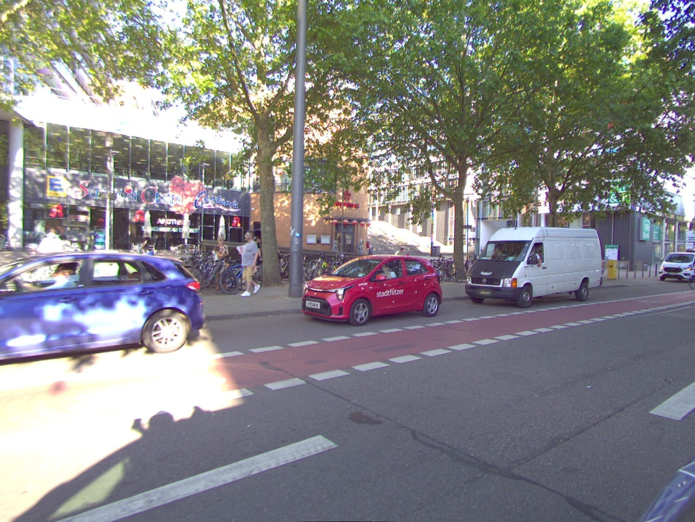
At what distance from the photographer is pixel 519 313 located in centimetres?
1111

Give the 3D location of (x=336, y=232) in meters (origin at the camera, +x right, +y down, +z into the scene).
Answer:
(-1.04, -2.77, 43.03)

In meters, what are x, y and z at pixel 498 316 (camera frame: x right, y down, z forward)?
(3.71, 1.29, 10.62)

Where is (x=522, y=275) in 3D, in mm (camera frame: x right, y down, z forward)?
(5191, 400, 12813)

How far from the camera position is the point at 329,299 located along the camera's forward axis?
29.3 ft

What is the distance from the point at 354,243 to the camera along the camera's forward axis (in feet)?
146

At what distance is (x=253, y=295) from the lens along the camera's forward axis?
1238cm

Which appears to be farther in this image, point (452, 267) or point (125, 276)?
point (452, 267)

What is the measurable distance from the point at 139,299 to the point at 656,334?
30.6ft

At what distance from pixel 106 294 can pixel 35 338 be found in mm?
936

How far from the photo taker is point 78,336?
572 cm

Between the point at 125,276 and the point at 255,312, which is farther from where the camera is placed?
the point at 255,312

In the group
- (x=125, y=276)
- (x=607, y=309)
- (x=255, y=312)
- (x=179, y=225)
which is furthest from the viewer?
(x=179, y=225)

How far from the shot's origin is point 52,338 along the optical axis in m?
5.51

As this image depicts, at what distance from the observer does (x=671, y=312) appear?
1180 centimetres

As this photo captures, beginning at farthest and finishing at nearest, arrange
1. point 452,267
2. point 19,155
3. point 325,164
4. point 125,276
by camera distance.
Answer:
1. point 19,155
2. point 452,267
3. point 325,164
4. point 125,276

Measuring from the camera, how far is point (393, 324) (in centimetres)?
914

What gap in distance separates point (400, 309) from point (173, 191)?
34.7 m

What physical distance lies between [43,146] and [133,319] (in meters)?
35.1

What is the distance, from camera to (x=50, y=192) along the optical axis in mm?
33650

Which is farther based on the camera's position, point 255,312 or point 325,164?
point 325,164

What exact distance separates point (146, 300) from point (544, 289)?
1172cm

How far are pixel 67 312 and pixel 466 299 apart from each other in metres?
11.8
